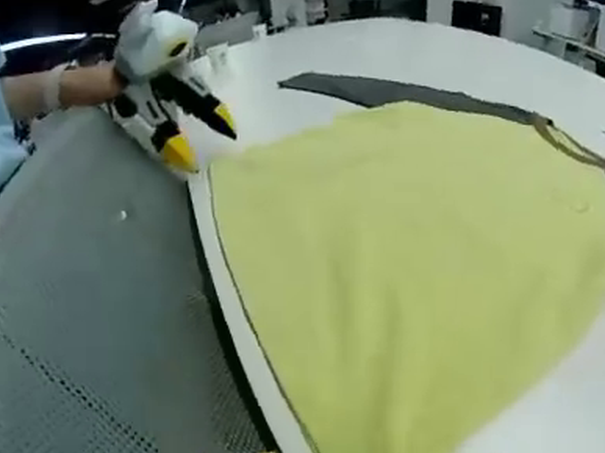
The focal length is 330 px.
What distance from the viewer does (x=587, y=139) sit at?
0.316 m

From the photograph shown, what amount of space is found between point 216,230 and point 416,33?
3.340ft

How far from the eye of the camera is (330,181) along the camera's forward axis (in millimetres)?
299

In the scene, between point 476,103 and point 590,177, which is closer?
point 590,177

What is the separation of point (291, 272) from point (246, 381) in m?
0.081

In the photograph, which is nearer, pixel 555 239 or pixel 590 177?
pixel 555 239

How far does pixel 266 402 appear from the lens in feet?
0.545

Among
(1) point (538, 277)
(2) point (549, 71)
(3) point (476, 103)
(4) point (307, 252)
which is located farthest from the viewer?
(2) point (549, 71)

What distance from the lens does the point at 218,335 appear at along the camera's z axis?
21.5 centimetres

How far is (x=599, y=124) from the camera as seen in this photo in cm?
35.8

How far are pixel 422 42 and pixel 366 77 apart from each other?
1.367 feet

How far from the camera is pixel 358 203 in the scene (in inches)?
10.48

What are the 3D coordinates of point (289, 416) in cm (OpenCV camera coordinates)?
(-1.0, 10.0, 15.6)

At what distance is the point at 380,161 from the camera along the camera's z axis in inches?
12.04

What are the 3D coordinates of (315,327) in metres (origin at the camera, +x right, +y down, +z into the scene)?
(0.007, 0.060, 0.192)

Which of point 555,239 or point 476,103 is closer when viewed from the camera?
point 555,239

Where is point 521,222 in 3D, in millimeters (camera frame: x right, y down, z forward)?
(160, -11, 209)

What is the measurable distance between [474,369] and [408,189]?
16.0 centimetres

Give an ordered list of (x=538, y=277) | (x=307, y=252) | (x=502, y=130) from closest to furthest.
(x=538, y=277) → (x=307, y=252) → (x=502, y=130)

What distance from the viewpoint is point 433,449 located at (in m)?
0.121

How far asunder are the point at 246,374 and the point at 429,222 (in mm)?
165

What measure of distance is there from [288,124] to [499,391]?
39.2cm

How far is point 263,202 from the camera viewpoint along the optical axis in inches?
11.94
